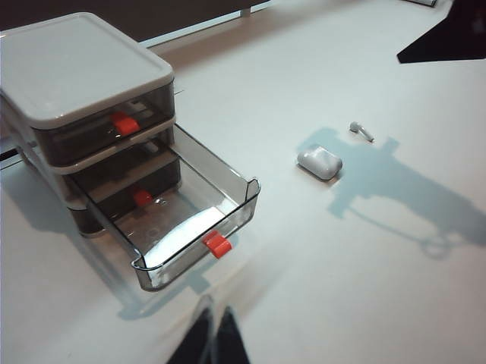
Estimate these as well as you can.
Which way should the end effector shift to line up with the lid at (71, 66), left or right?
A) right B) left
B) left

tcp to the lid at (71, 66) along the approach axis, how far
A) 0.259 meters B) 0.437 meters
A) 0.259 meters

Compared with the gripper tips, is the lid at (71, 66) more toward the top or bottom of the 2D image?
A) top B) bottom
A) top

